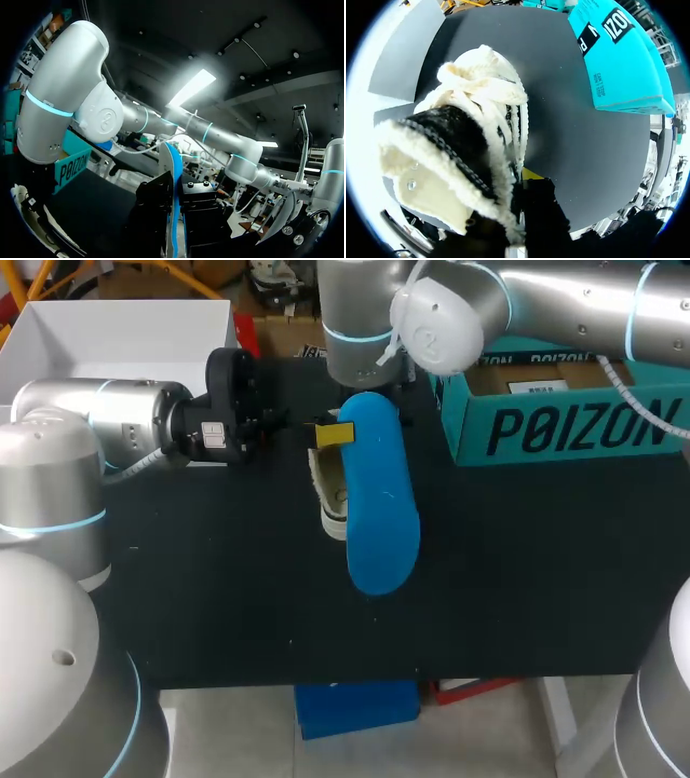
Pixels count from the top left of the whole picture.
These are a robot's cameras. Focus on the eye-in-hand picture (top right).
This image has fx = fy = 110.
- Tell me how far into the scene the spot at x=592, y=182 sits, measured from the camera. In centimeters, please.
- Maybe 19.8 centimeters.
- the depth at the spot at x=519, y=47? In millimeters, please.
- The depth is 185 millimeters.
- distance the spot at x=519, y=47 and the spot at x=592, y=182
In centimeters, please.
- I get 33.6 centimeters.
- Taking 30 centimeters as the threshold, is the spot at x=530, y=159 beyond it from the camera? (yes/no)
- no
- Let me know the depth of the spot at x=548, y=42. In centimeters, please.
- 18.8 centimeters or so.
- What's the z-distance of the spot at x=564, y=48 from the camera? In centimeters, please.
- 19.0 centimeters from the camera.
